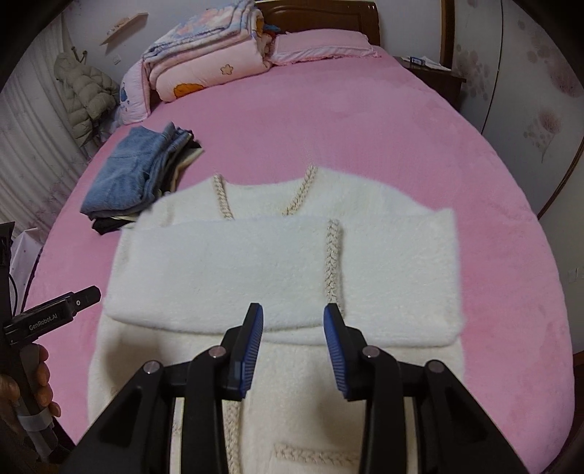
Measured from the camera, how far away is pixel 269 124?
517 mm

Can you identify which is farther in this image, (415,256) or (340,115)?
(340,115)

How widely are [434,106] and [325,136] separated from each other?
0.438m

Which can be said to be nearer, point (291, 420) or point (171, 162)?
point (291, 420)

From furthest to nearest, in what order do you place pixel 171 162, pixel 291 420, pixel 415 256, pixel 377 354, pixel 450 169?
pixel 171 162, pixel 450 169, pixel 415 256, pixel 291 420, pixel 377 354

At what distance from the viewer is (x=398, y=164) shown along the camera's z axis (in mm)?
363

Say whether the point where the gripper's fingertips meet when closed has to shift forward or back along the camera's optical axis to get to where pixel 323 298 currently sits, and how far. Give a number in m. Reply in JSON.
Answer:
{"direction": "forward", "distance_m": 0.120}

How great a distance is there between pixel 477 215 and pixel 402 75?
83.4cm

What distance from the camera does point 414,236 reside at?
0.270m

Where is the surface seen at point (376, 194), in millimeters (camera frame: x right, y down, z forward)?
(129, -87, 319)

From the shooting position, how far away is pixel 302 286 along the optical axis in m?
0.262

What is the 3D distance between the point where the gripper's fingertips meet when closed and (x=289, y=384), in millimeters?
138

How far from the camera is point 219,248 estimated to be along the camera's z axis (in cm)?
31.5

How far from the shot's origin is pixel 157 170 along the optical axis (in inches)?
15.29

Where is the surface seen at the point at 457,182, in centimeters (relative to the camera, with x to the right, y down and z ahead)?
(31.0, -12.8, 32.1)

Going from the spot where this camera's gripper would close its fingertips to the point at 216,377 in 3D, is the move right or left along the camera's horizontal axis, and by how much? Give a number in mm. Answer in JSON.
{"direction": "left", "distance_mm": 28}

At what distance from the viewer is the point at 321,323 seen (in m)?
0.239

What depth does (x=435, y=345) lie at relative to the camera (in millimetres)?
200

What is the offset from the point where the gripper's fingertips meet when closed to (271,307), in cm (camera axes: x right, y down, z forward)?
(-2.7, 3.1, 12.5)

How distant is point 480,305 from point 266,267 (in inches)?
11.50

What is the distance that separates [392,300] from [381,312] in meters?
0.019

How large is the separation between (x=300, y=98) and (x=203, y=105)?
0.453 metres

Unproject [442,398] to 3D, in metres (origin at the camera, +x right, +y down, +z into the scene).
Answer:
(0.049, 0.048, 0.048)

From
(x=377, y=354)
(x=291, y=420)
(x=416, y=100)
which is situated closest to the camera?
(x=377, y=354)

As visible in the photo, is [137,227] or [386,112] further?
[386,112]

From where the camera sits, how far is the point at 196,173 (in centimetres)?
45.1

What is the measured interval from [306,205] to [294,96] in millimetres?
521
